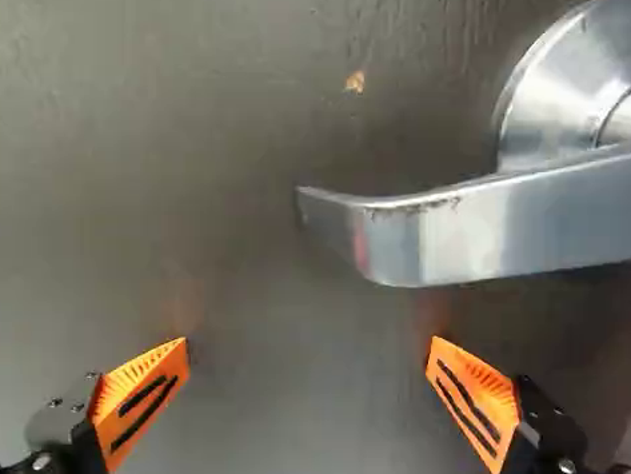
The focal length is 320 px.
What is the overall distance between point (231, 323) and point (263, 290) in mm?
37

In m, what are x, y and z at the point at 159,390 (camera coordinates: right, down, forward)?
(-0.076, 0.075, 0.145)

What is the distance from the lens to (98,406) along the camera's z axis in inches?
4.31

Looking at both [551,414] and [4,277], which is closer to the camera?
[551,414]

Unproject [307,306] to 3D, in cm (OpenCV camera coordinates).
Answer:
(-0.6, 5.2, 23.3)

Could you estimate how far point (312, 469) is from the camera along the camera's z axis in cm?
25.9

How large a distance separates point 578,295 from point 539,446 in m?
0.182

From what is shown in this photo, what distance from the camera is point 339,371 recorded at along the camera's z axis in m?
0.246

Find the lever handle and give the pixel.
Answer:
(500, 224)

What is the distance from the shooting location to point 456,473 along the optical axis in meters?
0.262

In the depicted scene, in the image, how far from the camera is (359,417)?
255 mm

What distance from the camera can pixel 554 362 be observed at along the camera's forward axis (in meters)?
0.258

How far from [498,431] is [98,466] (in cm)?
14.7

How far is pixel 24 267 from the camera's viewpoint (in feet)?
0.693

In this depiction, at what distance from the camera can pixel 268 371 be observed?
0.794 ft

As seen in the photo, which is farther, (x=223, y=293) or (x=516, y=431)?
(x=223, y=293)

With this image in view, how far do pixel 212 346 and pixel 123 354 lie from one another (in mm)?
68

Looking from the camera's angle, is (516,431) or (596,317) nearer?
(516,431)
